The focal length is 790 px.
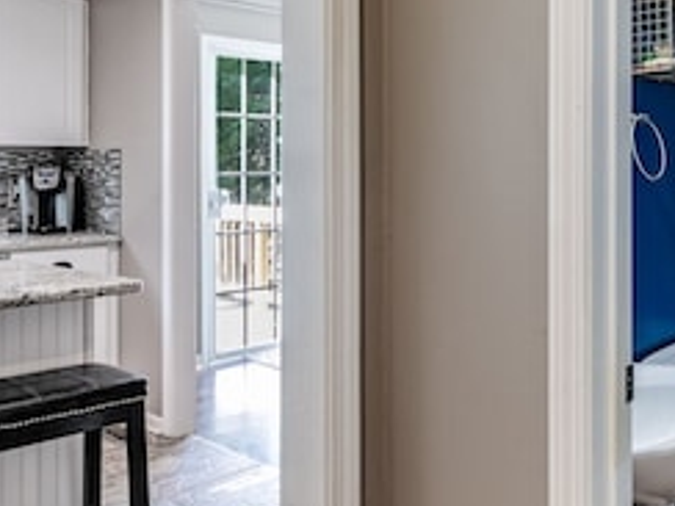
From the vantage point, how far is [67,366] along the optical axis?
2.52m

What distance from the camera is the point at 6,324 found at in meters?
2.42

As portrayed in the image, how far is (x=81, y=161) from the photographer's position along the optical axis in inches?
175

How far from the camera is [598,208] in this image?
1.07 metres

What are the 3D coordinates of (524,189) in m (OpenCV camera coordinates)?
(0.28, -0.10, 1.15)

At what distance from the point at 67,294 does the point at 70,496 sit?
0.67 metres

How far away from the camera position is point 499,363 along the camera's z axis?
1222 mm

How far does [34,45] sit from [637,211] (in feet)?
10.7

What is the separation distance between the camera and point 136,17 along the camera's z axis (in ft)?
12.9

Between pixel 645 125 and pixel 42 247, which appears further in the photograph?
pixel 42 247

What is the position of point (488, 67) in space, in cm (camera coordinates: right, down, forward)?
(23, -29, 118)

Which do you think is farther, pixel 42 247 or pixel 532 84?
pixel 42 247

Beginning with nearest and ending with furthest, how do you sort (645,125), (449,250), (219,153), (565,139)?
1. (565,139)
2. (449,250)
3. (645,125)
4. (219,153)

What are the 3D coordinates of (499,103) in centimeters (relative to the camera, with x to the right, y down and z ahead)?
(25, -23, 117)

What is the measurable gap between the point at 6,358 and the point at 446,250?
160cm

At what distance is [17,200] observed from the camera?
4.39 meters

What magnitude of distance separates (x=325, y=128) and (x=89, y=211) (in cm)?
332

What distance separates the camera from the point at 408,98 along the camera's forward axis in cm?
132

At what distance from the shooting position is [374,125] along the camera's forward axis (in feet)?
4.45

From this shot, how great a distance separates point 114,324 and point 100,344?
0.10 m

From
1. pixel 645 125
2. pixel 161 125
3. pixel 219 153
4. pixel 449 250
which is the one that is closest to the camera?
pixel 449 250

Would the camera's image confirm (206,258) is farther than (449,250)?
Yes

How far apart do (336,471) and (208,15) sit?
12.6ft
